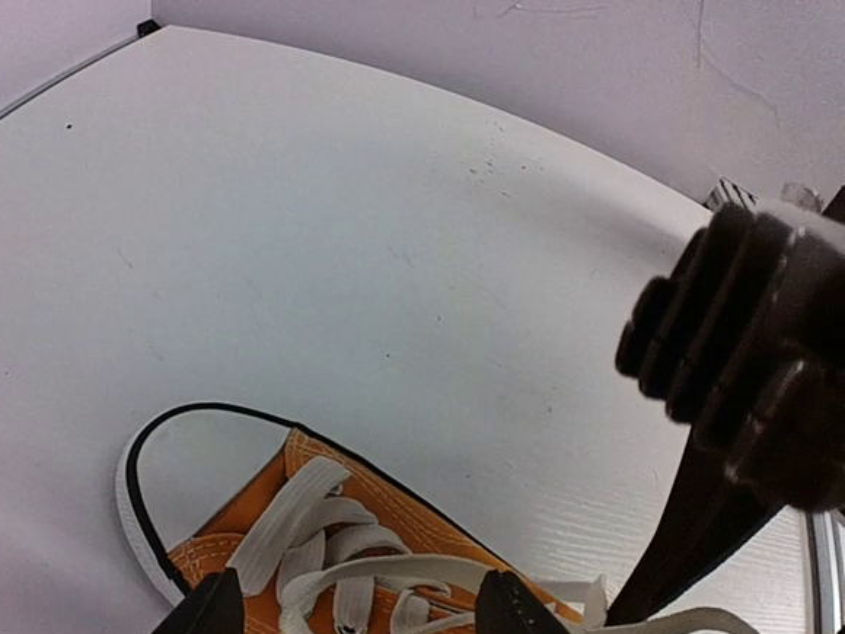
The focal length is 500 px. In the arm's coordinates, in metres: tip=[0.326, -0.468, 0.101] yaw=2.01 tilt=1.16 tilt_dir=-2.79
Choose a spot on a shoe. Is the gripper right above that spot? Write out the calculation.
Shoe: pixel (360, 579)
Spot straight below the gripper: (339, 620)
Error right in the image ≈ 0.006 m
Error up in the image ≈ 0.012 m
Image right, in the arm's axes = (cos(yaw), sin(yaw)) = (cos(2.01), sin(2.01)) = (-0.425, 0.905)
Image up, in the arm's axes = (-sin(yaw), cos(yaw)) = (-0.905, -0.425)
Move = error right * image right + error up * image up = 0.006 * (-0.425, 0.905) + 0.012 * (-0.905, -0.425) = (-0.013, 0.000) m
Target = tip + move = (0.326, -0.468) + (-0.013, 0.000) = (0.313, -0.468) m
Length of the move = sqrt((-0.013)^2 + 0.000^2) = 0.013 m
Lined up (within 0.02 m)? 0.013 < 0.02, so yes
